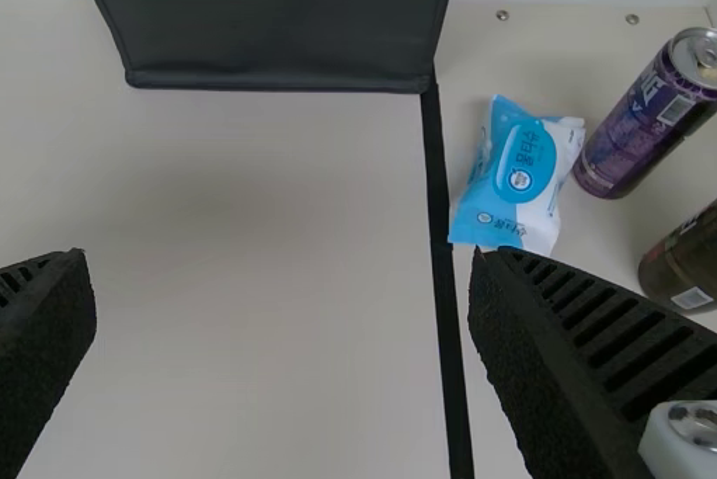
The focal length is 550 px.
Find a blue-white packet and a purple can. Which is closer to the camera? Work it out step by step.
Blue-white packet: pixel (526, 155), depth ≈ 45.0 cm
Purple can: pixel (702, 68), depth ≈ 37.0 cm
Comparison: 37.0 < 45.0
Closer: purple can
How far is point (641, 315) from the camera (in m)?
0.084
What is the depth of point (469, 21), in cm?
58.8
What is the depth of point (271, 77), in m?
0.531
